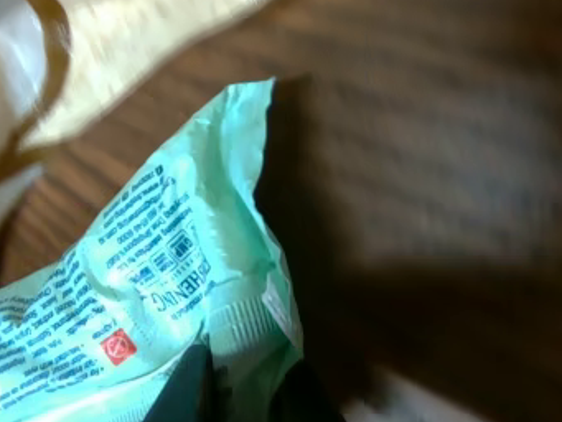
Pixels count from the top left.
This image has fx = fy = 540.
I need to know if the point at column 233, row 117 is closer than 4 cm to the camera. No.
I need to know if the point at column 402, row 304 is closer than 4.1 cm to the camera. No.
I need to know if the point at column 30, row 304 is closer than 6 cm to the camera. No.
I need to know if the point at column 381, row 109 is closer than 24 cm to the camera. Yes.
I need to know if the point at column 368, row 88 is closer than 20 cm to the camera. Yes.
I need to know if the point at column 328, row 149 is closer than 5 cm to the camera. No.
